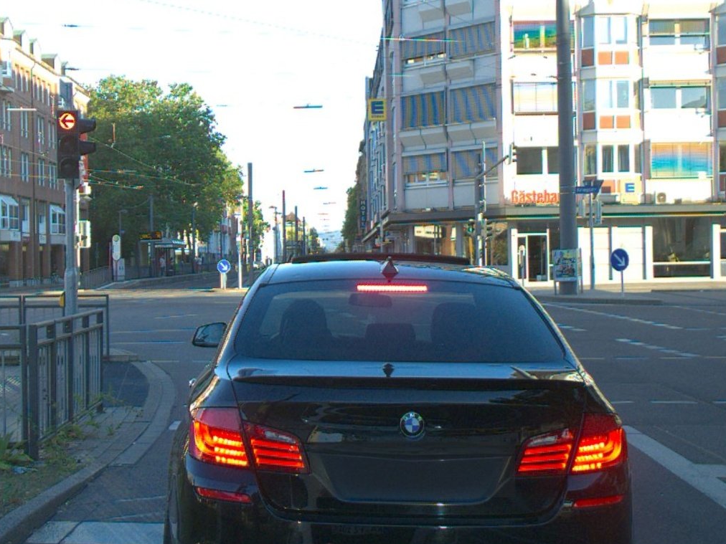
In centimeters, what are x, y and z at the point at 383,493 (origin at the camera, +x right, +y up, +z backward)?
(7, -71, -394)

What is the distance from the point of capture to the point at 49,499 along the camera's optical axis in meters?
6.59

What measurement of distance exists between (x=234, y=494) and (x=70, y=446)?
17.3 feet

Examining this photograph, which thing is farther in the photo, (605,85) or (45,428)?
(605,85)

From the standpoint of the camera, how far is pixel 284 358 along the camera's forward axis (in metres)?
4.14

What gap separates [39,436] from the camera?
8244 mm

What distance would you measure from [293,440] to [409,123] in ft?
191

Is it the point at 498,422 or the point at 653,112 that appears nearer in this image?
the point at 498,422

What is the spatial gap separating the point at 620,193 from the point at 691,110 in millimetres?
5638

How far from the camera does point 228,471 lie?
397 centimetres

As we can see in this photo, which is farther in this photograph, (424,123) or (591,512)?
(424,123)

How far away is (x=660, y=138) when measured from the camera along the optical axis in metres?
58.5

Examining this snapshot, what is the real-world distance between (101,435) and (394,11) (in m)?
54.8

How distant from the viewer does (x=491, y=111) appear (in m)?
57.8

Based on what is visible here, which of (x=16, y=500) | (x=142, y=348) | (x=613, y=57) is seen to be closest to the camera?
(x=16, y=500)

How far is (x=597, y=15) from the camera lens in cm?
5788

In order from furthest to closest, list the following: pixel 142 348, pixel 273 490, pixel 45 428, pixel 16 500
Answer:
pixel 142 348
pixel 45 428
pixel 16 500
pixel 273 490

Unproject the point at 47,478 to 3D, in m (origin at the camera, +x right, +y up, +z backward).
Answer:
(-2.08, -1.31, -7.56)

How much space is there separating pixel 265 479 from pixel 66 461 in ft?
14.8

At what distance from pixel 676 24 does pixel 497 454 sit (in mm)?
58204

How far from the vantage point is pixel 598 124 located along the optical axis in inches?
2279

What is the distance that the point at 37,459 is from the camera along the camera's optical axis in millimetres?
8235

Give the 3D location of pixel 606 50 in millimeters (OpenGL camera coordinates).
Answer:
(11966, 10430, -57947)
